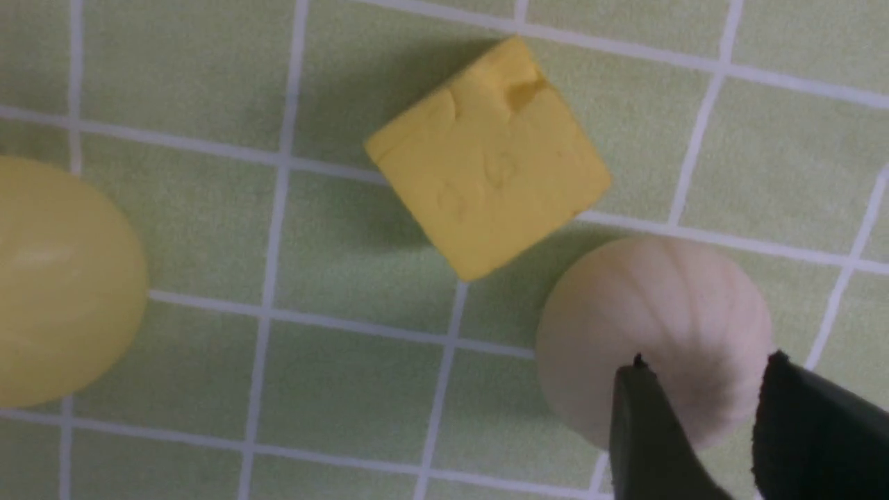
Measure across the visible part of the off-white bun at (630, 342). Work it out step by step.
Physical size: about 5.0 cm
Edges: (537, 342), (771, 342)
Apparent size = 771 - 537 = 234 px
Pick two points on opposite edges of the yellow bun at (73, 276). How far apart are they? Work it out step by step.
Physical size: about 4.7 cm
Edges: (73, 177), (73, 391)
Apparent size = 391 - 177 = 214 px
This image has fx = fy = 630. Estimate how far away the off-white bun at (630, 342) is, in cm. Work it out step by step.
Depth = focal length * physical size / apparent size = 630 * 5.0 / 234 = 13.5 cm
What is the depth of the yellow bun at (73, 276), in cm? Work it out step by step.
Depth = focal length * physical size / apparent size = 630 * 4.7 / 214 = 13.8 cm
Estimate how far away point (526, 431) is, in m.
0.176
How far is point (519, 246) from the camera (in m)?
0.126
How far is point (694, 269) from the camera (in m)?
0.133
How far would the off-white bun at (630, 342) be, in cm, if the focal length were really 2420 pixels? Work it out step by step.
Depth = focal length * physical size / apparent size = 2420 * 5.0 / 234 = 51.7 cm
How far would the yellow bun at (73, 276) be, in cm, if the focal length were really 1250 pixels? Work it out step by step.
Depth = focal length * physical size / apparent size = 1250 * 4.7 / 214 = 27.5 cm
